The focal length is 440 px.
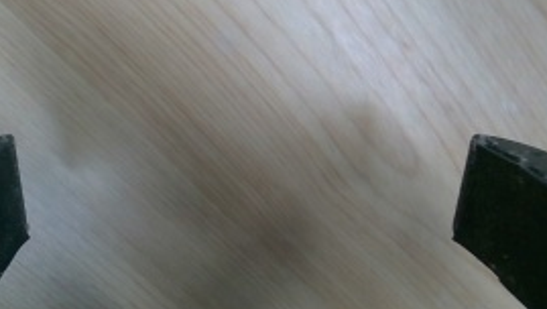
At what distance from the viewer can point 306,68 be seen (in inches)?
4.24

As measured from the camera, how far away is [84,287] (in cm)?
11.2

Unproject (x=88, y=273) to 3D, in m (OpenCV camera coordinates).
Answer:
(-0.049, 0.031, 0.112)

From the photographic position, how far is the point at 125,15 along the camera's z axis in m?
0.097

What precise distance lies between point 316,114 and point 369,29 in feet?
0.078

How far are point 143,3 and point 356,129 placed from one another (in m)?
0.060

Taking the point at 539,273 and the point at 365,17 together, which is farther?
the point at 365,17

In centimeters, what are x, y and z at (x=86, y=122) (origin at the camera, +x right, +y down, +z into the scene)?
(-4.5, -0.8, 10.2)

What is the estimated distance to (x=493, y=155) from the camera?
0.083m

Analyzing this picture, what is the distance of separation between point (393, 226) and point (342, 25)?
0.178ft

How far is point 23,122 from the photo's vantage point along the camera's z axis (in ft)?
0.324

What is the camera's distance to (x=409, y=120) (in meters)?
0.116

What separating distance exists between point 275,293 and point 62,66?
0.081 metres

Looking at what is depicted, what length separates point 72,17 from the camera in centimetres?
9.5

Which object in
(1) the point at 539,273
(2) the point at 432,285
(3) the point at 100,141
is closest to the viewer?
(1) the point at 539,273

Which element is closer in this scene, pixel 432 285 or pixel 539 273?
pixel 539 273

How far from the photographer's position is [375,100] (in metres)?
0.113

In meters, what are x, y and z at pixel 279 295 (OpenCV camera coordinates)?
(0.001, 0.038, 0.123)

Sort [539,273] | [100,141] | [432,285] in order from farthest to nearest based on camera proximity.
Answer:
[432,285] > [100,141] > [539,273]

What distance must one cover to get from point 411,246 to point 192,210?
0.196 ft

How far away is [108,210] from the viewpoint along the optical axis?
109 millimetres

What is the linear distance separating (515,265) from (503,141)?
0.071 feet

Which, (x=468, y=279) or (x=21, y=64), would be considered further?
(x=468, y=279)
